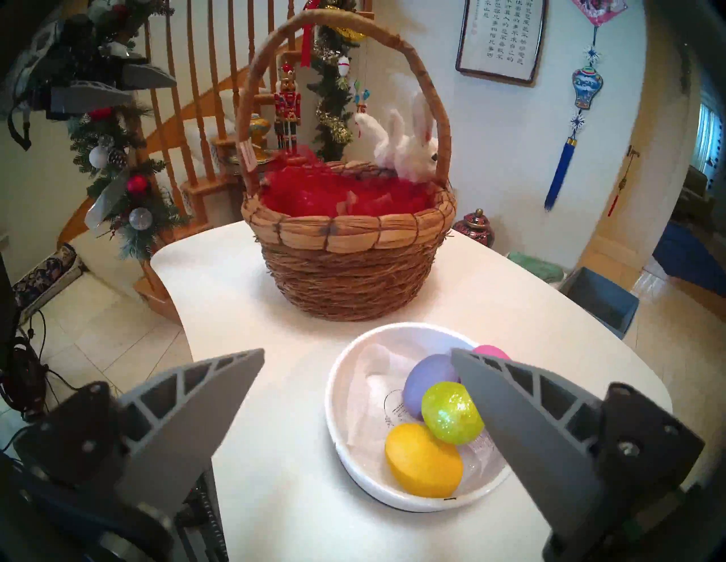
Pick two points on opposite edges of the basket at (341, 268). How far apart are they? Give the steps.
Actual span ≈ 22.8 cm
Edge pixels: (242, 171), (450, 156)
Span in pixels = √((450 − 242)² + (171 − 156)²) = 209 px
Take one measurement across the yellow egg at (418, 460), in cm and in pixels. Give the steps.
Actual span ≈ 5.0 cm
Edge pixels: (386, 439), (457, 486)
Span in pixels = √((457 − 386)² + (486 − 439)²) = 85 px
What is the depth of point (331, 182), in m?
0.389
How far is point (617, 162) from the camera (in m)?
0.930
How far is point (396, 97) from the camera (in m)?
1.303
